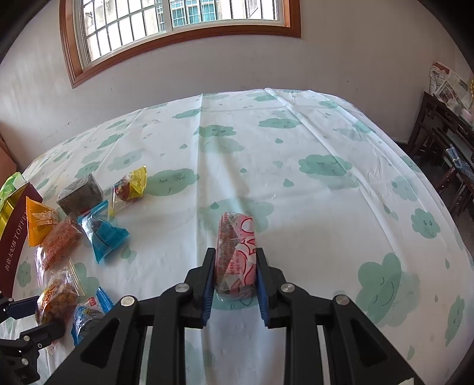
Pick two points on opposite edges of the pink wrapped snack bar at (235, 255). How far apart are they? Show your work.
Real size ≈ 2.3 cm
Opposite edges: (215, 255), (256, 255)
Size in the image = 256 - 215 = 41 px
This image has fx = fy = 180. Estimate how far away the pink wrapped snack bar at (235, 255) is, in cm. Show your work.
Depth = focal length · real size / size in the image = 180 · 2.3 / 41 = 10.1 cm
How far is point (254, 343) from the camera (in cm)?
8.9
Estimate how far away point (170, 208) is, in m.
0.17
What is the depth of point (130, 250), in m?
0.14
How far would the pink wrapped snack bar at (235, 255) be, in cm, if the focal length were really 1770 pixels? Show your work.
Depth = focal length · real size / size in the image = 1770 · 2.3 / 41 = 99.3 cm
